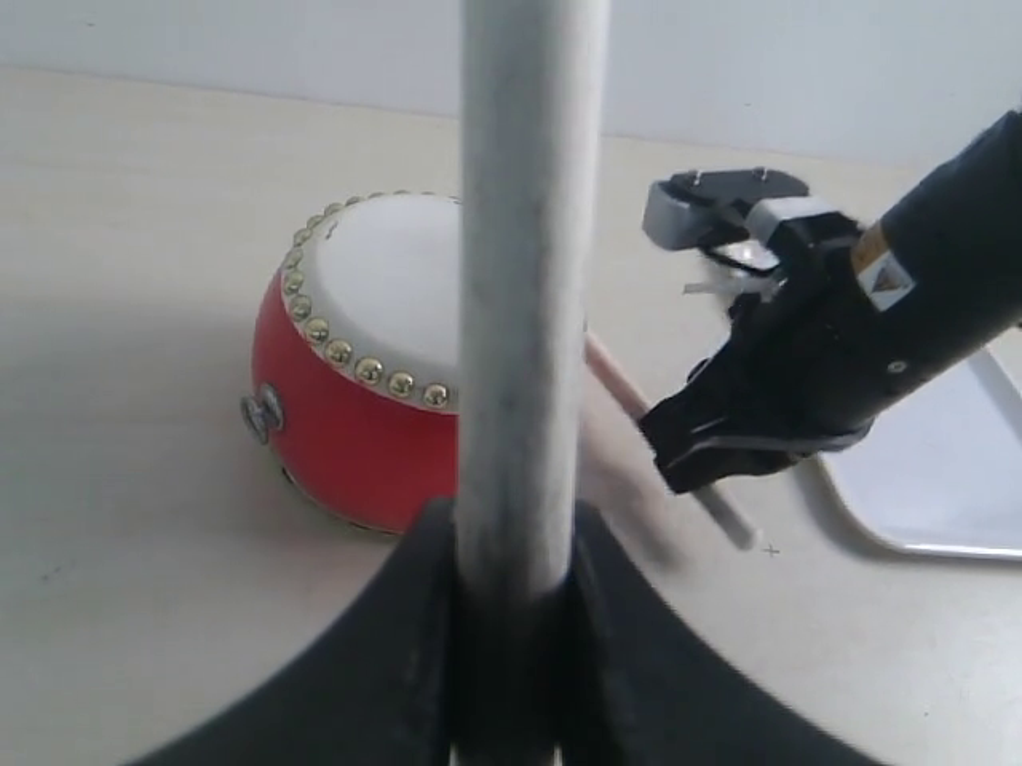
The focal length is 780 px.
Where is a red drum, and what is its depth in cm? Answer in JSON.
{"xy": [353, 406], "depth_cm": 28.2}
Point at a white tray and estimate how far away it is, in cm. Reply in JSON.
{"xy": [931, 485], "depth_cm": 47.6}
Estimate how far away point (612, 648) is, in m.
0.08
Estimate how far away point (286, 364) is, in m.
0.29
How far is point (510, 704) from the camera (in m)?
0.09
